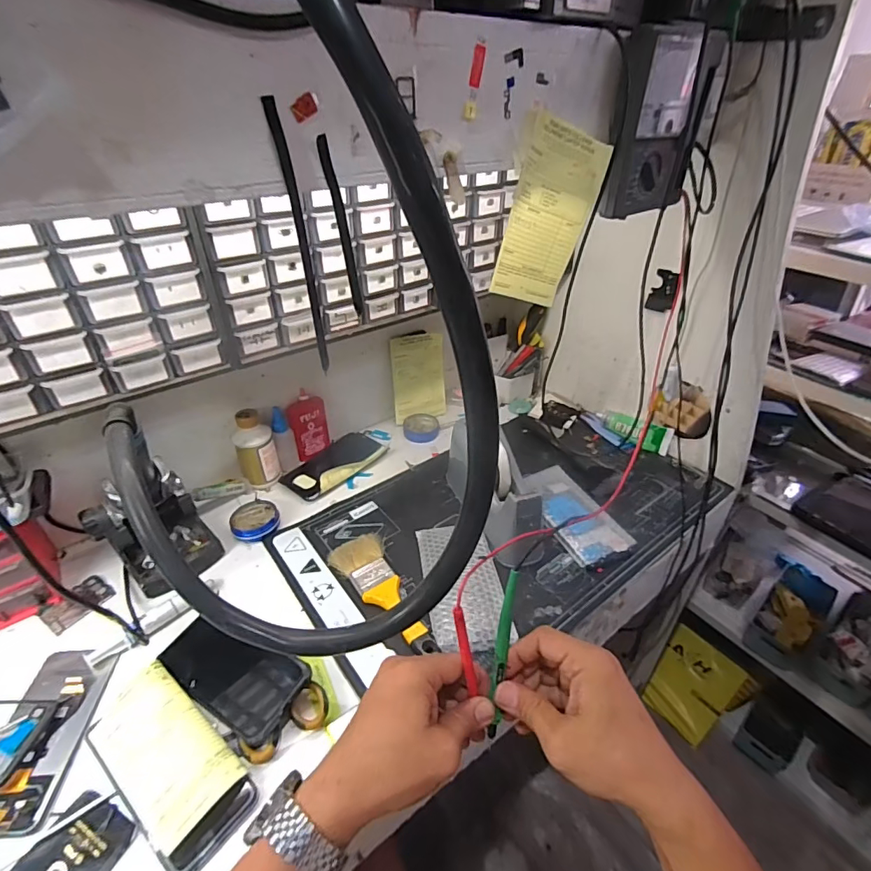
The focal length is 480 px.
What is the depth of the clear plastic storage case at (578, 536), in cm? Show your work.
Endpoints: (527, 476), (612, 558)
Physical span ≈ 16.3 cm
Span in the image = √((612 − 527)² + (558 − 476)²) = 118 px
Distance from the camera = focal length × physical span / span in the image = 480 × 16.3 / 118 = 66.3 cm
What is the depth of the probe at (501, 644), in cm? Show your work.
Endpoints: (512, 569), (491, 739)
Physical span ≈ 13.1 cm
Span in the image = √((512 − 491)² + (739 − 569)²) = 171 px
Distance from the camera = focal length × physical span / span in the image = 480 × 13.1 / 171 = 36.8 cm
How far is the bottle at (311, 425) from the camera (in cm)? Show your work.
Endpoints: (301, 389), (319, 453)
Physical span ≈ 10.5 cm
Span in the image = √((319 − 301)² + (453 − 389)²) = 66 px
Distance from the camera = focal length × physical span / span in the image = 480 × 10.5 / 66 = 76.4 cm
